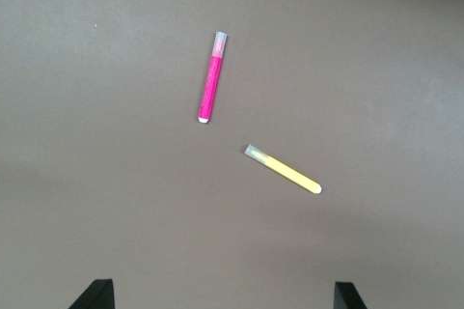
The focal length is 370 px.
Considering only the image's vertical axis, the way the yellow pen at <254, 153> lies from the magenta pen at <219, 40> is down.
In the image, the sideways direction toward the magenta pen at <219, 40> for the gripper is left.
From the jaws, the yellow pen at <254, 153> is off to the right as seen in the photo.
